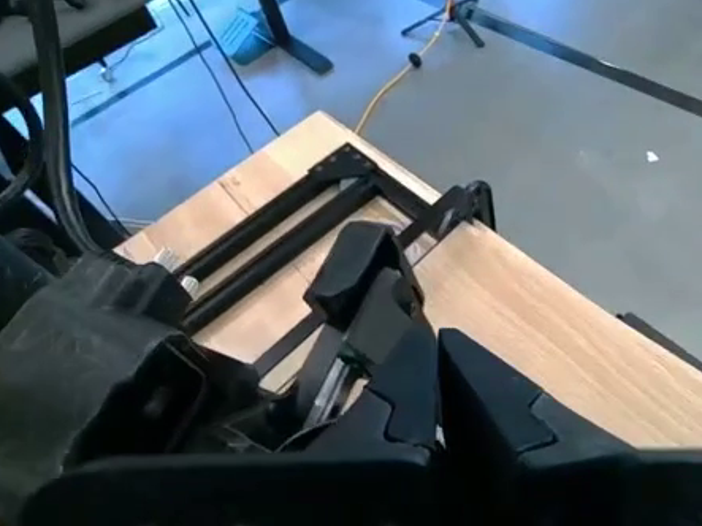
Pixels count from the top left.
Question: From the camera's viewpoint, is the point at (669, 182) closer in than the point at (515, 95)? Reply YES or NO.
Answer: YES

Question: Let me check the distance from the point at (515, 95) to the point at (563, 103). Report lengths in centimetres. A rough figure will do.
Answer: approximately 18cm

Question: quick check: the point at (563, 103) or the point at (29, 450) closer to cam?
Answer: the point at (29, 450)

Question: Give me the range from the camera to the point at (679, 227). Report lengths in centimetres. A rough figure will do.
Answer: approximately 137cm

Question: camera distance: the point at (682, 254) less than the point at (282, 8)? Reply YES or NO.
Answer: YES

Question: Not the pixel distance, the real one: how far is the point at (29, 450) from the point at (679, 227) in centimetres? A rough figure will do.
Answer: approximately 161cm

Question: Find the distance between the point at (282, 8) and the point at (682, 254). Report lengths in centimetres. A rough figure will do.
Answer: approximately 228cm

